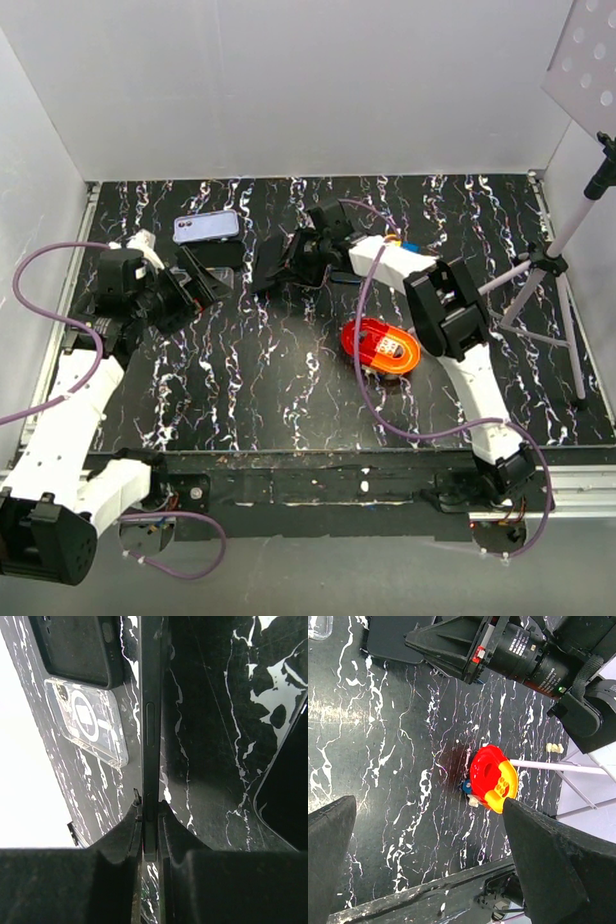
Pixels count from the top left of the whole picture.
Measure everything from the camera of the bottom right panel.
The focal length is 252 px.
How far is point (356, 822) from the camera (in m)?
0.336
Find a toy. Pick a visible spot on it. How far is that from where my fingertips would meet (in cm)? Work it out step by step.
Where the fingertips would meet: pixel (429, 802), depth ≈ 14.9 cm
Toy: pixel (493, 776), depth ≈ 44.9 cm
Ahead = object depth − fingertip depth = 44.9 − 14.9 = 30.0 cm
Right of the fingertips ≈ 11.2 cm
Down from the fingertips ≈ -1.0 cm
Distance = √(ahead² + right² + down²) = √(30.0² + 11.2² + (-1.0)²) = 32.0 cm
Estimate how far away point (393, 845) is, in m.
0.384
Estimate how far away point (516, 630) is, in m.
0.283
